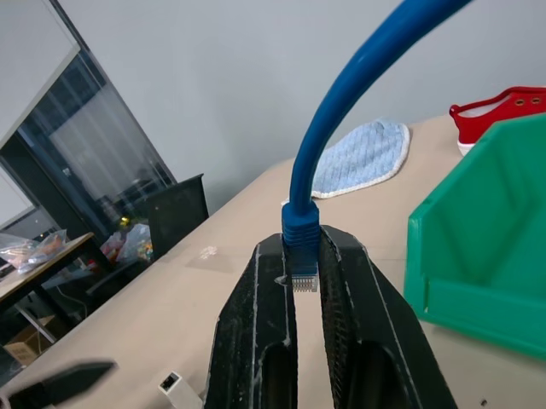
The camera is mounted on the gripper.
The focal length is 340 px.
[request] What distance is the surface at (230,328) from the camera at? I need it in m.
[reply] 0.062 m
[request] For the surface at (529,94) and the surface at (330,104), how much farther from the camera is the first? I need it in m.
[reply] 0.274 m
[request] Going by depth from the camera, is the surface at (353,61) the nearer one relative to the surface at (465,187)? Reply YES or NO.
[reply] YES
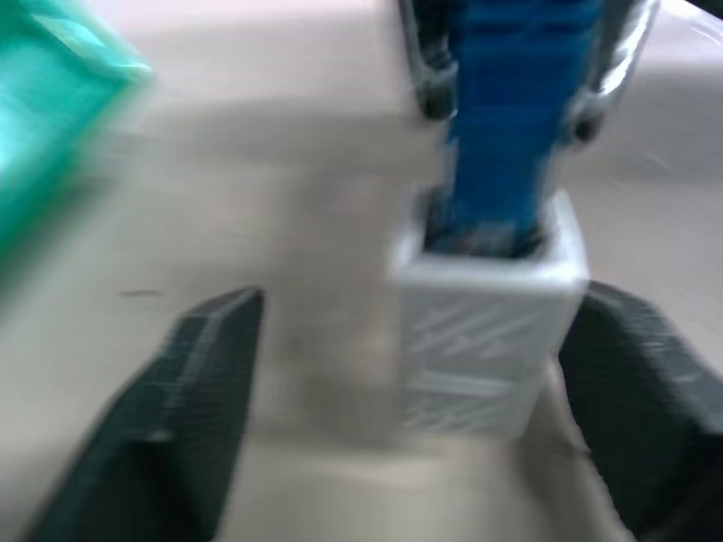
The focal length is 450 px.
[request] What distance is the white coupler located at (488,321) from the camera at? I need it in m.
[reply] 0.073 m
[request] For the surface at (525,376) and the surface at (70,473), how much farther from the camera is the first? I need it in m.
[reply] 0.023 m
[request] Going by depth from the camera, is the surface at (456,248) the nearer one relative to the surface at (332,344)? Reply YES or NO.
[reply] YES
